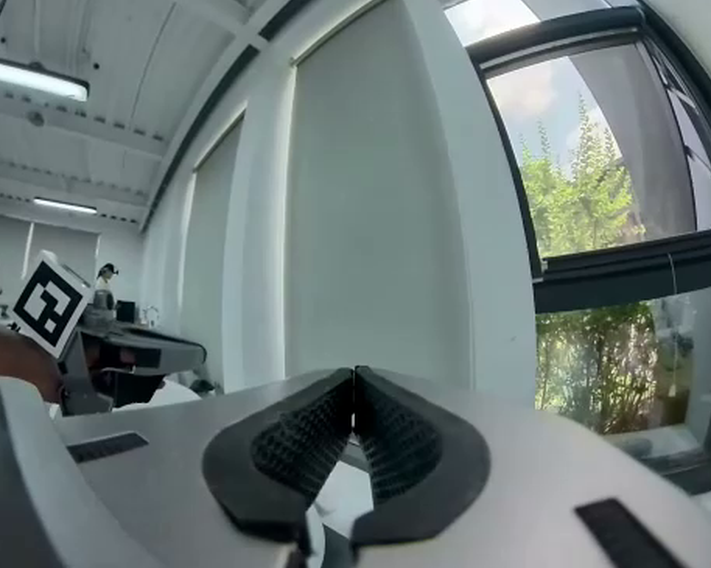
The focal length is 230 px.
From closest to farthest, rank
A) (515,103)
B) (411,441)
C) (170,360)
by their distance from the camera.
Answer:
(411,441) < (170,360) < (515,103)

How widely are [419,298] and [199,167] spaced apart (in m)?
2.478

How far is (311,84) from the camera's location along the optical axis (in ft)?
3.147

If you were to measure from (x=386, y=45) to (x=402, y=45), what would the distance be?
0.087 m

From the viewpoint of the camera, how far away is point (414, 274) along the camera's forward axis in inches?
25.75

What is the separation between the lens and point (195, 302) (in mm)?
1723

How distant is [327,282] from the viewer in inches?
33.63

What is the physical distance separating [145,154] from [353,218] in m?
2.744

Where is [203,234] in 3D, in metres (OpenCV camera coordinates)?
(-1.257, -0.382, 1.695)

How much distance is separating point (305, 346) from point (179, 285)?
1950 millimetres

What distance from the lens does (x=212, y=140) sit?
161.6 cm

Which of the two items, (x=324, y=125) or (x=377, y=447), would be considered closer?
(x=377, y=447)

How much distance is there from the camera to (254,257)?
0.946 meters

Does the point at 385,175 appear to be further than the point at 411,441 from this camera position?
Yes

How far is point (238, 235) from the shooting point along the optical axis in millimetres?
936

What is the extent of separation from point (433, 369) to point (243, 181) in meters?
1.073

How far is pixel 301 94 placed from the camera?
100.9 centimetres

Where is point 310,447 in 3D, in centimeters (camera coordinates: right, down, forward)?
(-1.6, 6.1, 8.0)

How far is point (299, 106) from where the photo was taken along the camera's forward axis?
101.0cm

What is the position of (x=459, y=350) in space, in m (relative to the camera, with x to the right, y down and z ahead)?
(0.265, 0.175, 0.575)

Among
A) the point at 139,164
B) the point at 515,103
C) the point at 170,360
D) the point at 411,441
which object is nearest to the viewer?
the point at 411,441

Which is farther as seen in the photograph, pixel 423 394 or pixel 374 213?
pixel 374 213

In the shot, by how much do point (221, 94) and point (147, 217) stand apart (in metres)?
2.955
